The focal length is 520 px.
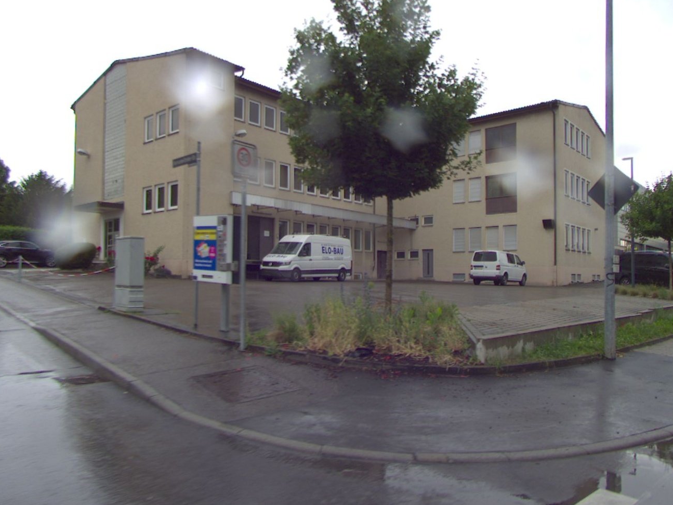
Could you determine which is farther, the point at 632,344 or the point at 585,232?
the point at 585,232

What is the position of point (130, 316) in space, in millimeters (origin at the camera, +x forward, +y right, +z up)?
(9749, -3958, -1184)

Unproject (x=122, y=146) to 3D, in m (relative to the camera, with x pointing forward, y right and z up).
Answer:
(28.78, -12.12, 5.73)

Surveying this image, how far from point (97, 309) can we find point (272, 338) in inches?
218

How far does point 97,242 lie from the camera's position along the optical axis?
1188 inches

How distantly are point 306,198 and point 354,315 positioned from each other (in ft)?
86.4

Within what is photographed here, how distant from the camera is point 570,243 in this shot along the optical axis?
34354 mm

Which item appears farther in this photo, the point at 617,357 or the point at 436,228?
the point at 436,228

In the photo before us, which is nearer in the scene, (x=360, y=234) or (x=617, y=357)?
(x=617, y=357)

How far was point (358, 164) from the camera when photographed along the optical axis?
8040 mm

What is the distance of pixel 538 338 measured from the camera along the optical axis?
800 centimetres

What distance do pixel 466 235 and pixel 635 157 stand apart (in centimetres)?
1455

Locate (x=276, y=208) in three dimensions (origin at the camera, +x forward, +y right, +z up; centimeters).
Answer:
(3143, -370, 257)

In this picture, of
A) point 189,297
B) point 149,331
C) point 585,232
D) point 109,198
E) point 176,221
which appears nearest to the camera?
point 149,331

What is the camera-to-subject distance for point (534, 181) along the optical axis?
112 feet

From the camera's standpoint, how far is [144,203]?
2691cm

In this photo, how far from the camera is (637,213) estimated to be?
2085cm

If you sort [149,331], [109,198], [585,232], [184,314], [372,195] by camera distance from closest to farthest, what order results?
1. [149,331]
2. [372,195]
3. [184,314]
4. [109,198]
5. [585,232]

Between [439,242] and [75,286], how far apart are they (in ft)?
89.1

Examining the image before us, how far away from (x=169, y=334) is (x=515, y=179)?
108 feet

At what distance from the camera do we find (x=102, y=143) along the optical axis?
30281 mm

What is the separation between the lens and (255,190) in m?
30.2

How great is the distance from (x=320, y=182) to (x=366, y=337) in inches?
103
